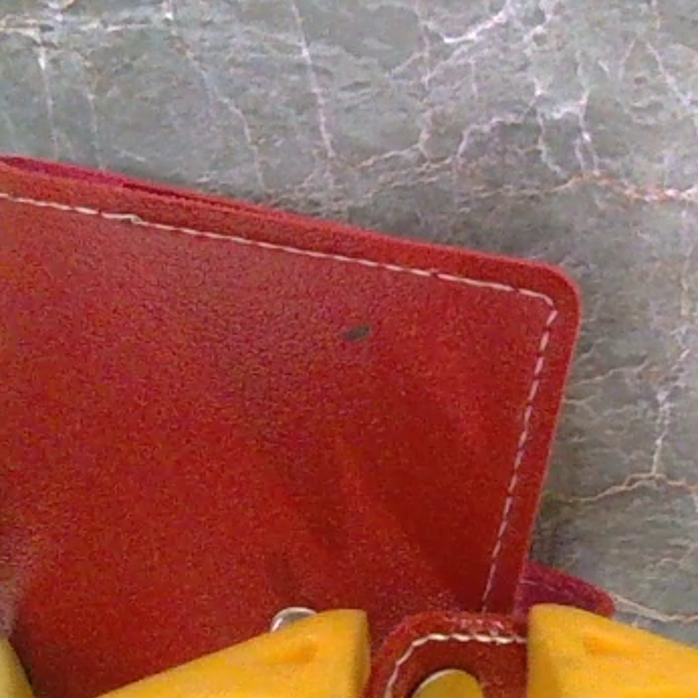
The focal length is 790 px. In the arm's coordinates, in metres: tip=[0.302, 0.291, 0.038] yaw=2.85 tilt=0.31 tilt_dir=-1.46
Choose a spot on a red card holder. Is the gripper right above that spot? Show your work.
Red card holder: pixel (241, 412)
Going straight down, the gripper lands at: (447, 641)
Gap right in the picture ≈ -0.025 m
Gap up in the picture ≈ 0.026 m
Picture right, in the arm's axes = (cos(yaw), sin(yaw)) = (cos(2.85), sin(2.85)) = (-0.958, 0.287)
Picture up, in the arm's axes = (-sin(yaw), cos(yaw)) = (-0.287, -0.958)
Move = gap right × picture right + gap up × picture up = -0.025 × (-0.958, 0.287) + 0.026 × (-0.287, -0.958) = (0.016, -0.032) m
Goal = tip + move = (0.302, 0.291) + (0.016, -0.032) = (0.318, 0.259) m
Distance to move = √(0.016² + (-0.032)²) = 0.036 m
Lined up (within 0.02 m)? 0.036 ≥ 0.02, so no
